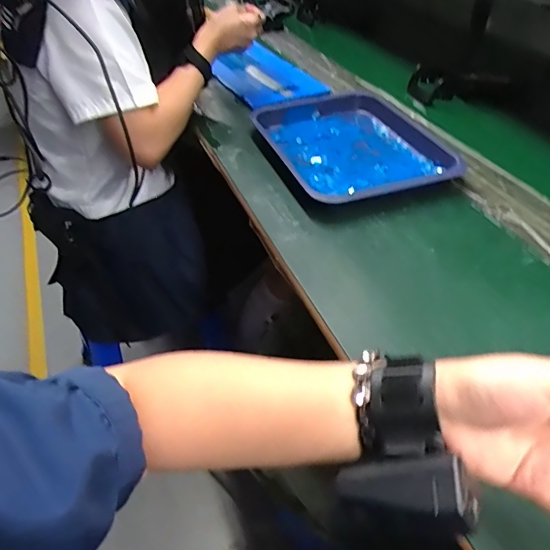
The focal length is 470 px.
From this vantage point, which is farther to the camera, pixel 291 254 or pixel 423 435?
pixel 291 254

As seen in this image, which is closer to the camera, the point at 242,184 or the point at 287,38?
the point at 242,184

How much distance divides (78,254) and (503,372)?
690 mm

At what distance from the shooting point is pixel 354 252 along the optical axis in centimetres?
50.3

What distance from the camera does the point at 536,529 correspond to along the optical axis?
1.004 feet

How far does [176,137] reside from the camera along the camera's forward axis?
25.18 inches

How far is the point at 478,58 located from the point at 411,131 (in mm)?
1016

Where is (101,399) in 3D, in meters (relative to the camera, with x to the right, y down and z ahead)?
(-0.101, 0.073, 0.277)

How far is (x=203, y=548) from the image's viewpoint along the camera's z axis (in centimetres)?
92.1

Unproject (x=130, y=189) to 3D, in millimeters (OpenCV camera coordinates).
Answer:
(-217, -128, 709)

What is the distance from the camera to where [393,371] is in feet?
0.869

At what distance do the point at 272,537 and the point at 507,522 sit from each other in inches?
28.99

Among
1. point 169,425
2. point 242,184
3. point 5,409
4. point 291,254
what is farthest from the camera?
point 242,184

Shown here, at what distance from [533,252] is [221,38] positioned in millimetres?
486

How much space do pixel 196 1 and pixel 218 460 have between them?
0.681 meters

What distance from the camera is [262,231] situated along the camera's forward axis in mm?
540

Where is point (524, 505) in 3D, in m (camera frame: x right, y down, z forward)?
(0.165, 0.153, 0.314)

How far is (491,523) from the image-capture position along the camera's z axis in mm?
306

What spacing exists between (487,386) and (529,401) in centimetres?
2.0

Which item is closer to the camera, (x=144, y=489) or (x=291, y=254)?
(x=291, y=254)

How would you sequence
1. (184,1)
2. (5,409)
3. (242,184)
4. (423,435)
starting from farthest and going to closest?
1. (184,1)
2. (242,184)
3. (423,435)
4. (5,409)

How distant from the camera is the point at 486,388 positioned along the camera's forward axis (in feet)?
0.781

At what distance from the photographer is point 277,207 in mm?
556
